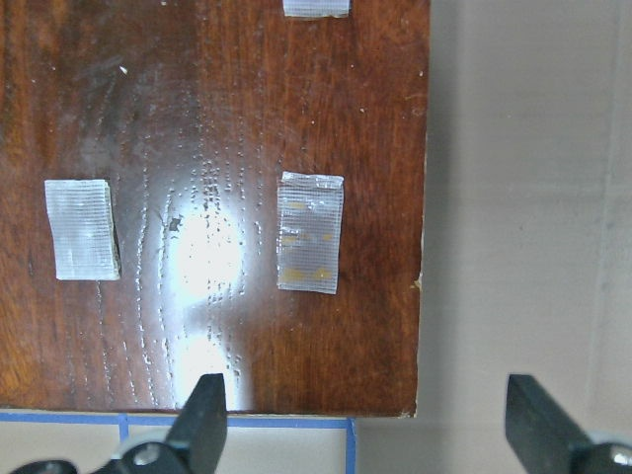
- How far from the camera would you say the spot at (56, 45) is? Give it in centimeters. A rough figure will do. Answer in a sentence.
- Seen from the camera, the spot at (56, 45) lies at a depth of 22 cm.
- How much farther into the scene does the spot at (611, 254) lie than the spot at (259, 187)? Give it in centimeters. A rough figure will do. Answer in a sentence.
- Along the optical axis, the spot at (611, 254) is offset behind the spot at (259, 187) by 21 cm.
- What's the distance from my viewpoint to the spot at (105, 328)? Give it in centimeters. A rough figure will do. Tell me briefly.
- The depth of the spot at (105, 328) is 24 cm.
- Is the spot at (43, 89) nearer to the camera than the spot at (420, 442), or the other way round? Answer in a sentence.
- Of the spot at (420, 442) and the spot at (43, 89), the lower depth value goes to the spot at (43, 89).
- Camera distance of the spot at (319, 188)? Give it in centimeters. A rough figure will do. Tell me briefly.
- The depth of the spot at (319, 188) is 23 cm.
